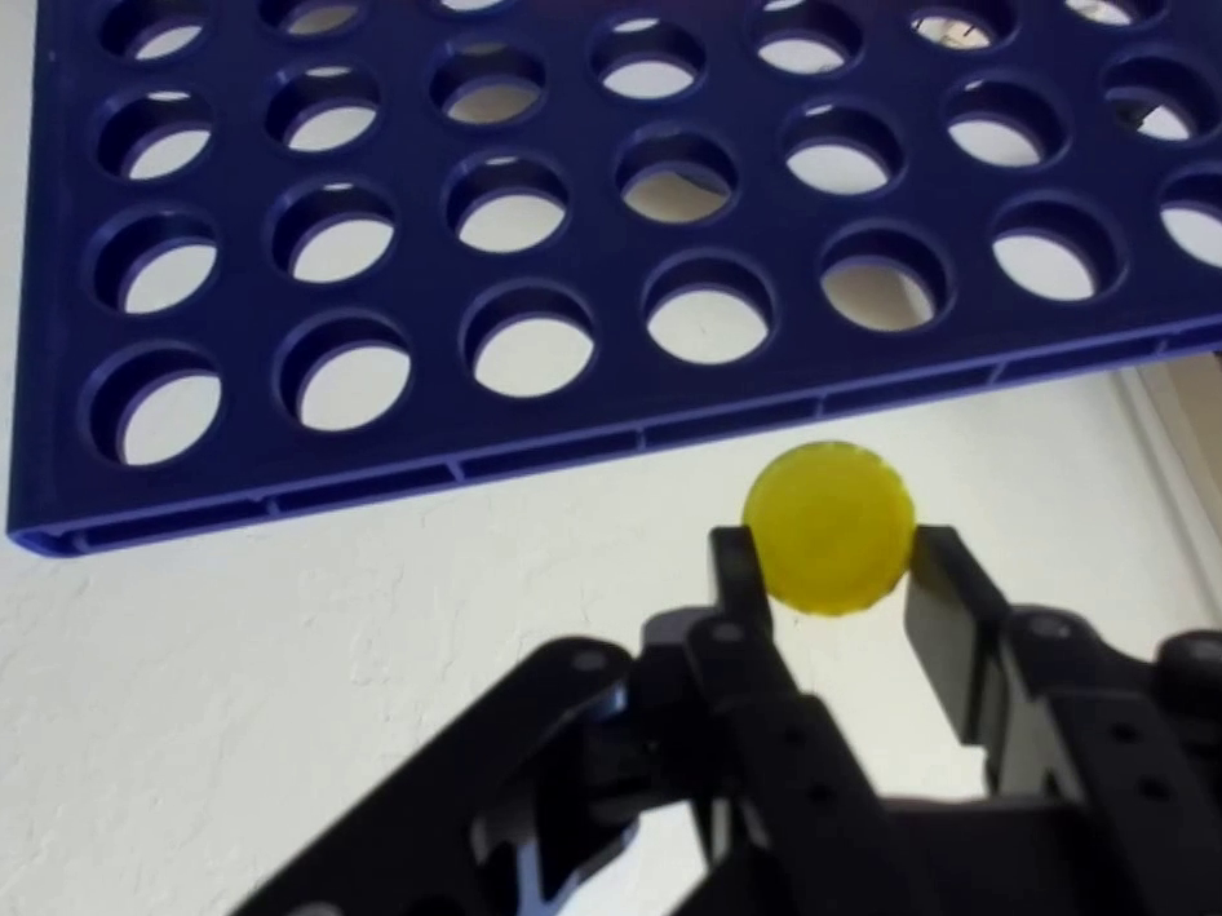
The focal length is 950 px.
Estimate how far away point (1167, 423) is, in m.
1.41
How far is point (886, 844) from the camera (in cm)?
7.9
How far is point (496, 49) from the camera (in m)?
0.20
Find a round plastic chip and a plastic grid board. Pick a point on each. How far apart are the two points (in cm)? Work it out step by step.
Round plastic chip: at (831, 508), depth ≈ 16.6 cm
Plastic grid board: at (1059, 69), depth ≈ 19.9 cm
Difference across the image ≈ 10.5 cm
Depth difference = 19.9 − 16.6 = 3.3 cm
Distance = √(difference across the image² + depth difference²) = √(10.5² + 3.3²) = 11.0 cm
